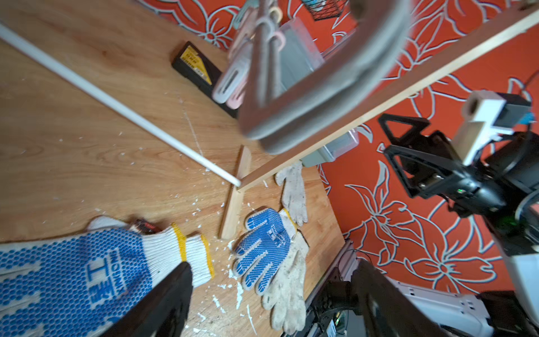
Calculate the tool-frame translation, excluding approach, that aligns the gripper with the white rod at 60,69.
left 28.8 centimeters, up 7.8 centimeters
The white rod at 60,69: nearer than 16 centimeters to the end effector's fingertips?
no
